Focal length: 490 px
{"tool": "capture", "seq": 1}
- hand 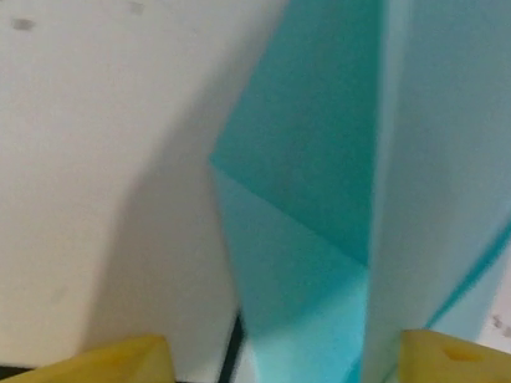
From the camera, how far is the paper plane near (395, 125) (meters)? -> 0.115 metres
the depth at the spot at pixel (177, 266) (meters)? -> 0.096 metres
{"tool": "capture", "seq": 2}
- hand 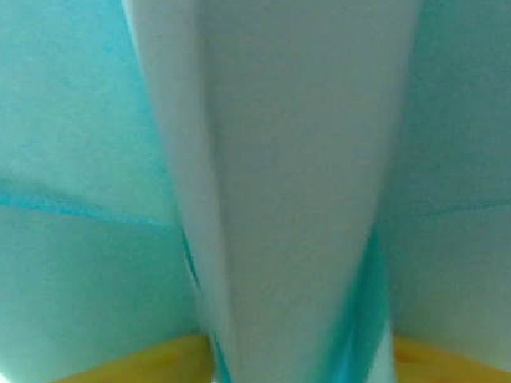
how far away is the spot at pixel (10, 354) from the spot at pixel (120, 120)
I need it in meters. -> 0.054 metres
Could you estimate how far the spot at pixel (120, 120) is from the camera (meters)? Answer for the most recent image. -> 0.081 metres
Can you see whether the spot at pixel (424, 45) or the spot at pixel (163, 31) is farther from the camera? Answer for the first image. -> The spot at pixel (424, 45)
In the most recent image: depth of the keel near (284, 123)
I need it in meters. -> 0.071 metres
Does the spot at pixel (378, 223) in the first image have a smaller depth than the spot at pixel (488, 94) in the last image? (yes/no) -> No
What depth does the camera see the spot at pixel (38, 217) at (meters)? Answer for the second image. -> 0.090 metres
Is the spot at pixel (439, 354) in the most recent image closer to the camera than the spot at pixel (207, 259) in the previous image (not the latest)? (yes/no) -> Yes
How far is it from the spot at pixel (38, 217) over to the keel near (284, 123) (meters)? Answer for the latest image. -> 0.050 metres
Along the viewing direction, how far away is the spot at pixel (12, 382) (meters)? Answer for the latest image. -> 0.100 metres
